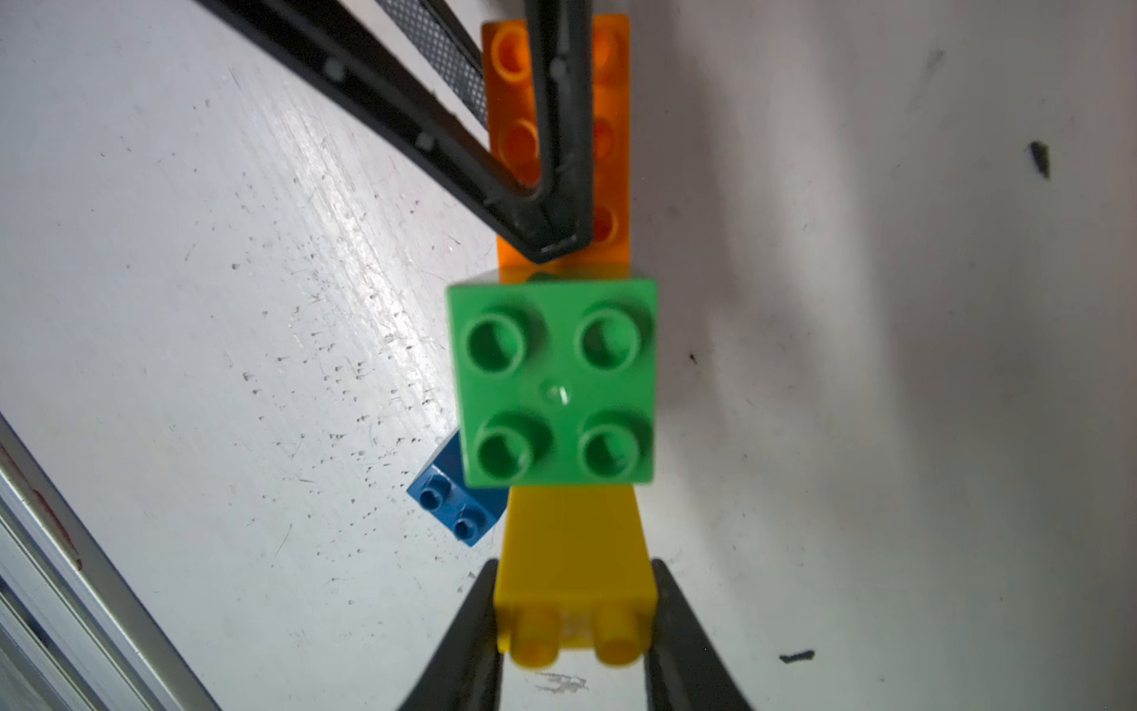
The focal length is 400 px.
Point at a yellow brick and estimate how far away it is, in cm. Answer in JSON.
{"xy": [574, 593], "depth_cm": 7.3}
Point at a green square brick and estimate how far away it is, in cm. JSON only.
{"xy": [578, 376], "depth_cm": 6.6}
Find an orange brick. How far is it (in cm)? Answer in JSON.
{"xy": [613, 137], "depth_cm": 8.2}
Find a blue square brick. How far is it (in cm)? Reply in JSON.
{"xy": [468, 509], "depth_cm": 14.6}
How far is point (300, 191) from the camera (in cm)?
15.0
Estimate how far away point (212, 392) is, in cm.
17.0
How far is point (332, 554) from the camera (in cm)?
18.8
